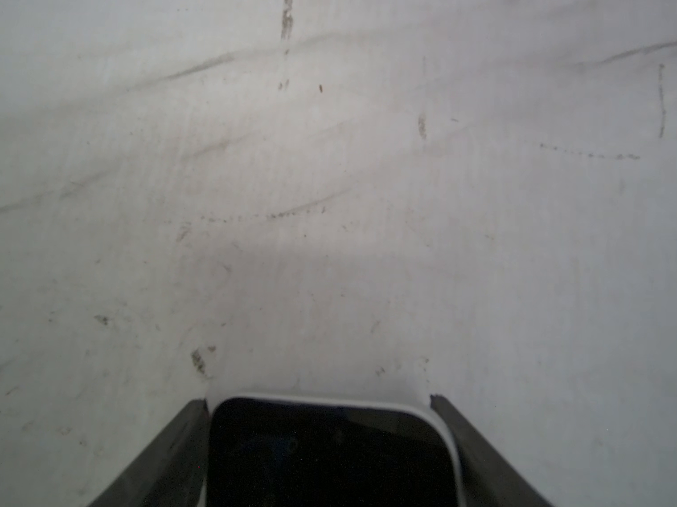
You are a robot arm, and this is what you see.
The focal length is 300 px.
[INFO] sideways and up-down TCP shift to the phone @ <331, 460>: right by 0.5 cm, down by 0.6 cm
